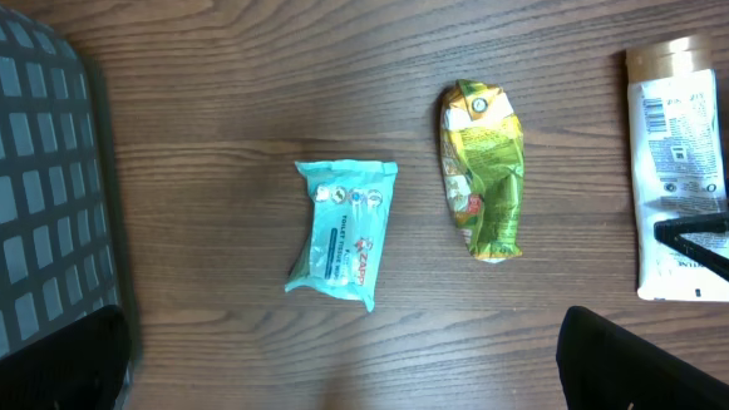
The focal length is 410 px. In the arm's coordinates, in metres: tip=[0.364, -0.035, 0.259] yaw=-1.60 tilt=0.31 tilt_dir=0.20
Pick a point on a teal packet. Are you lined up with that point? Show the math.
Teal packet: at (350, 184)
Spot straight below the gripper: (356, 180)
Error right in the image ≈ -0.005 m
Error up in the image ≈ -0.003 m
Image right, in the arm's axes = (cos(yaw), sin(yaw)) = (cos(-1.60), sin(-1.60)) = (-0.029, -1.000)
Image up, in the arm's axes = (-sin(yaw), cos(yaw)) = (1.000, -0.029)
Move = error right × image right + error up × image up = -0.005 × (-0.029, -1.000) + (-0.003) × (1.000, -0.029) = (-0.003, 0.005) m
Target = tip + move = (0.364, -0.035) + (-0.003, 0.005) = (0.361, -0.030) m
Distance to move = √((-0.003)² + 0.005²) = 0.006 m
Lined up (within 0.02 m)? 0.006 < 0.02, so yes
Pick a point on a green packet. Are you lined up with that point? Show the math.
Green packet: at (481, 128)
Spot straight below the gripper: (356, 180)
Error right in the image ≈ 0.090 m
Error up in the image ≈ 0.046 m
Image right, in the arm's axes = (cos(yaw), sin(yaw)) = (cos(-1.60), sin(-1.60)) = (-0.029, -1.000)
Image up, in the arm's axes = (-sin(yaw), cos(yaw)) = (1.000, -0.029)
Move = error right × image right + error up × image up = 0.090 × (-0.029, -1.000) + 0.046 × (1.000, -0.029) = (0.043, -0.091) m
Target = tip + move = (0.364, -0.035) + (0.043, -0.091) = (0.407, -0.126) m
Distance to move = √(0.043² + (-0.091)²) = 0.101 m
Lined up (within 0.02 m)? 0.101 ≥ 0.02, so no
